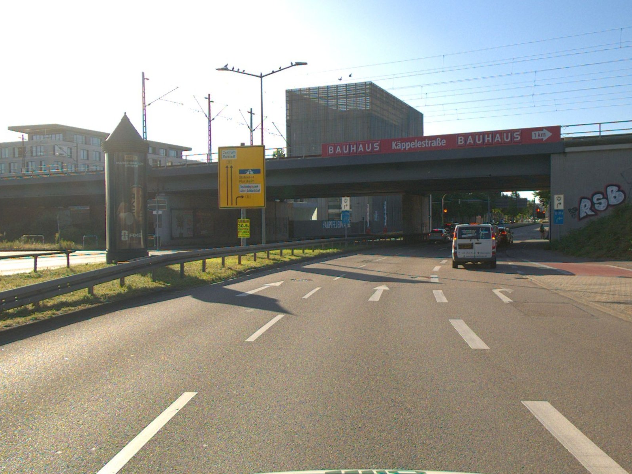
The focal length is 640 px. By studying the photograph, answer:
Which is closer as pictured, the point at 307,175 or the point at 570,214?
the point at 570,214

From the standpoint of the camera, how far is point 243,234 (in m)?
74.2

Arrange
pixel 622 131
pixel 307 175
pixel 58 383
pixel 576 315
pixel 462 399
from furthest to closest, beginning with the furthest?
1. pixel 307 175
2. pixel 622 131
3. pixel 576 315
4. pixel 58 383
5. pixel 462 399

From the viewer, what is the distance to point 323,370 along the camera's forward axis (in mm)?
7436

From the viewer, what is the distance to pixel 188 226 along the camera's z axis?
2510 inches

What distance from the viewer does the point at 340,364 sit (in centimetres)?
779

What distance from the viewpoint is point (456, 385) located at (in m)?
6.64

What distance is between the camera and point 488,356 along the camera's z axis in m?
8.39

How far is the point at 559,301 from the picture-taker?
15.3m

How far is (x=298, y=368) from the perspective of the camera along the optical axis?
7.50m

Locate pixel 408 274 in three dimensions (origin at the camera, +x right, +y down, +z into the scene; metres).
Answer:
(3.71, 1.44, 25.39)

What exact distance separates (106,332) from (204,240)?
5698 cm

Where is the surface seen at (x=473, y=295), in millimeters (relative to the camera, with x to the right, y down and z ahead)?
(4199, 1478, 16850)

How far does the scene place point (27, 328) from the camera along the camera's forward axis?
939 cm

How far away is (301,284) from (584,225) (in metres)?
27.7

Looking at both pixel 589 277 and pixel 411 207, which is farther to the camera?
pixel 411 207

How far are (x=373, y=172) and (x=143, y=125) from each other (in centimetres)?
2242

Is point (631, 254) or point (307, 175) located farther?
point (307, 175)

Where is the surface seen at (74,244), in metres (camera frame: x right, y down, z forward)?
(-19.30, 0.55, 51.81)

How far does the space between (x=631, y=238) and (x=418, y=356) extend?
28.5m

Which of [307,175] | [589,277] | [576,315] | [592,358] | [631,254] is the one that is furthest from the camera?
[307,175]

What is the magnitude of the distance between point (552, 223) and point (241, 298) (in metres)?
31.5

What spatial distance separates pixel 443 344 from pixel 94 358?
4.79m
